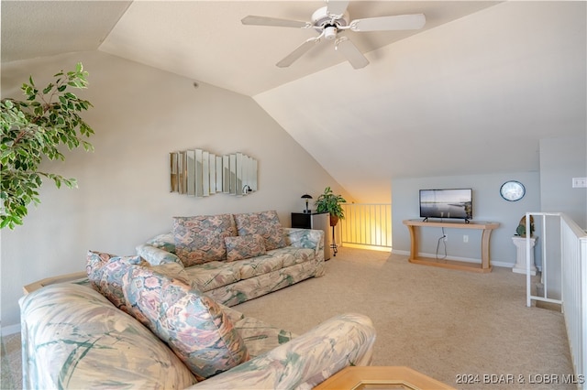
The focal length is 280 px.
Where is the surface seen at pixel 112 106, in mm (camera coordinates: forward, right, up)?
(3014, -1927, 942)

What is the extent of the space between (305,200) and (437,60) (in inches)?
121

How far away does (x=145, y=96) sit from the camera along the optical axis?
3279mm

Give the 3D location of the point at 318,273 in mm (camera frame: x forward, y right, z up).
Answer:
(3904, 348, -1081)

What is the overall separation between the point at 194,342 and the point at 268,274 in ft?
7.84

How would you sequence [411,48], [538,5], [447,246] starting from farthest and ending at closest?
[447,246]
[411,48]
[538,5]

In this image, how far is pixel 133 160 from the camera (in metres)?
3.17

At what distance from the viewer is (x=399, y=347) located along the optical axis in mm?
2129

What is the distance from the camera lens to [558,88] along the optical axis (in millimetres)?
2887

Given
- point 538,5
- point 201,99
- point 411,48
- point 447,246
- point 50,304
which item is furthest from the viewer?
point 447,246

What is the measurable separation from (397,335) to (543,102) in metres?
2.95

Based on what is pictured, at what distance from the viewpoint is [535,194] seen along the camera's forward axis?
4.14 metres

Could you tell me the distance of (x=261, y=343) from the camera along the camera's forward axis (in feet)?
4.68

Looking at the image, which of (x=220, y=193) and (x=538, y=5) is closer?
(x=538, y=5)

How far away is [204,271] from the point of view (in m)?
2.83

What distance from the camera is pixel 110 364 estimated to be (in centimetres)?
72

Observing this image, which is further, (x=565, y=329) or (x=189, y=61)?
(x=189, y=61)

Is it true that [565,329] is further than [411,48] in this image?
No

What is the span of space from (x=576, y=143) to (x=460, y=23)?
2.28 meters

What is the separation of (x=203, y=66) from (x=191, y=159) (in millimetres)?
1132

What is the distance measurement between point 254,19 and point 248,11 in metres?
0.46

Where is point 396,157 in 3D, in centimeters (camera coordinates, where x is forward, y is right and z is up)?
(477, 174, 62)

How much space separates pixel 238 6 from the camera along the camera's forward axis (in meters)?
2.19
